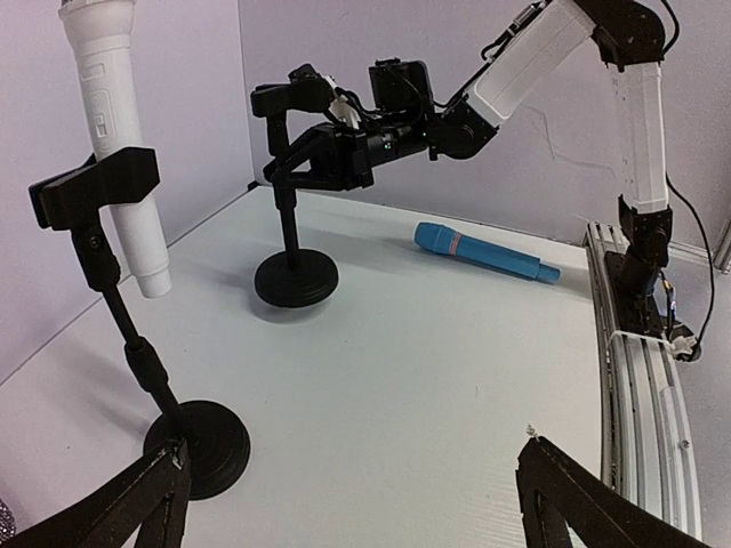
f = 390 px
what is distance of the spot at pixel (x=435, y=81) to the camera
639 mm
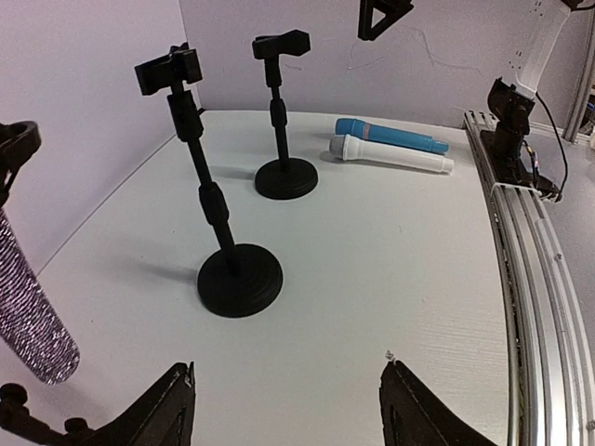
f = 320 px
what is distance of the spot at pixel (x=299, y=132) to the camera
693 mm
